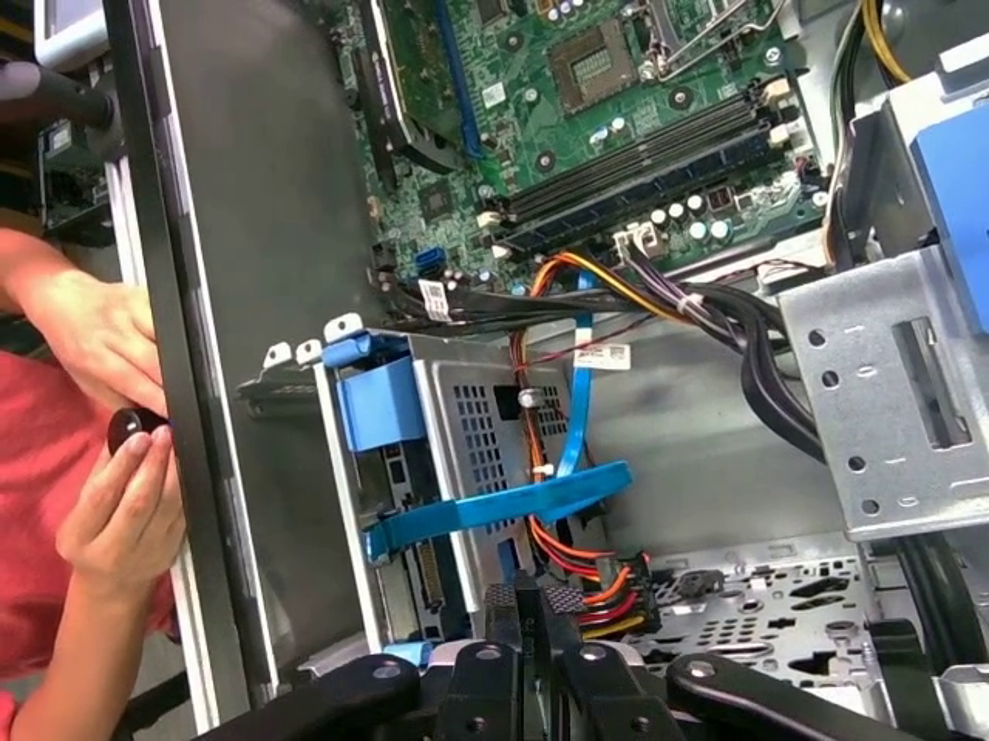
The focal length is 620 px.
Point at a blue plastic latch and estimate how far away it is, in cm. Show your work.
Location: (379, 397)
Opposite edges: (342, 413), (418, 396)
Size in pixels = sqrt((418 - 342)^2 + (413 - 396)^2) = 78 px
Actual size ≈ 2.7 cm
Distance from the camera = focal length * actual size / size in pixels = 620 * 2.7 / 78 = 21.5 cm
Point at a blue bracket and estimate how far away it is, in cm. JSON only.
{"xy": [584, 487], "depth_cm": 17.1}
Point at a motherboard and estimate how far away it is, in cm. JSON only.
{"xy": [530, 130], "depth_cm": 34.2}
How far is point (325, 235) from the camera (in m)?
0.35
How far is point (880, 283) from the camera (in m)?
0.14
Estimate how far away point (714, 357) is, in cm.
31.2
